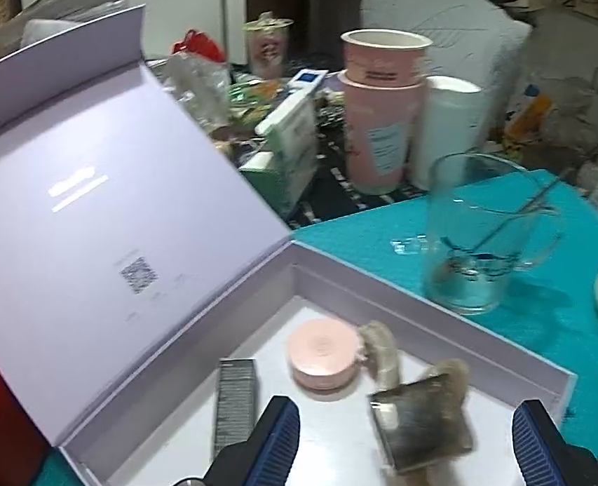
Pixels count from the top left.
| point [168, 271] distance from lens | 27.7 cm |
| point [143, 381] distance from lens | 24.7 cm |
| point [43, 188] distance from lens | 26.7 cm |
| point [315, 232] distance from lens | 41.0 cm |
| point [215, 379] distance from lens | 29.8 cm |
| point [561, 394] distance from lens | 20.6 cm |
